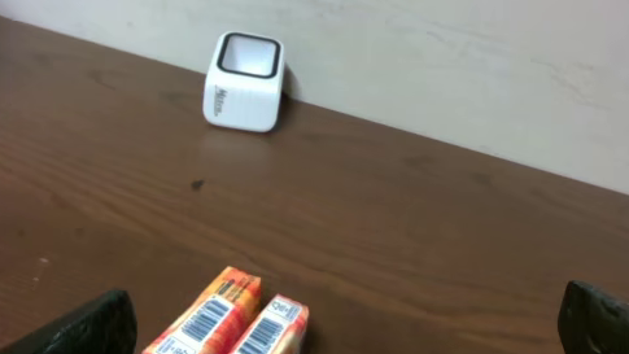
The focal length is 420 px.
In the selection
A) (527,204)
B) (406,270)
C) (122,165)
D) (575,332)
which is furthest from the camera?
(527,204)

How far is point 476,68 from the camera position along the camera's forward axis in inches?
21.35

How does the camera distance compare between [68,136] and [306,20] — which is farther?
[306,20]

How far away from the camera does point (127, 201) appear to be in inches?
14.76

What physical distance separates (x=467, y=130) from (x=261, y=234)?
0.360 meters

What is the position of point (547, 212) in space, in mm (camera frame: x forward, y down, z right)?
(487, 42, 280)

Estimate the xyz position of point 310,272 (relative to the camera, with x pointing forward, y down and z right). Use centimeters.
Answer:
(34.0, 7.7, -0.3)

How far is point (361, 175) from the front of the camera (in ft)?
1.576

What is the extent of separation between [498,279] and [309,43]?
394 mm

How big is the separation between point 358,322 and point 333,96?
38.1 centimetres

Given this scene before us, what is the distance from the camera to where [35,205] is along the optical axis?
352mm

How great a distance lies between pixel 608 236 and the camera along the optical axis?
46.4 centimetres

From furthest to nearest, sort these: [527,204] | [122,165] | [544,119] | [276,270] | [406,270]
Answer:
[544,119] → [527,204] → [122,165] → [406,270] → [276,270]

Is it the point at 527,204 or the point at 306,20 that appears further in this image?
the point at 306,20

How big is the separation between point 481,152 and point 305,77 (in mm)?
278

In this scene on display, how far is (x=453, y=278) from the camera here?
0.362 metres

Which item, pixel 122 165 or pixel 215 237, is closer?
pixel 215 237

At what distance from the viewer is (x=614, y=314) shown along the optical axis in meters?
0.074

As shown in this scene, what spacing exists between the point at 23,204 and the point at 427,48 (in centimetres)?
47.2

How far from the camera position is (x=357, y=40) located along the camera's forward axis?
56.8 centimetres

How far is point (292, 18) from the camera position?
578mm

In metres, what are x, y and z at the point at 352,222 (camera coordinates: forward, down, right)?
(0.404, 0.043, 0.037)

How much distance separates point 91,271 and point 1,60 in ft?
1.383
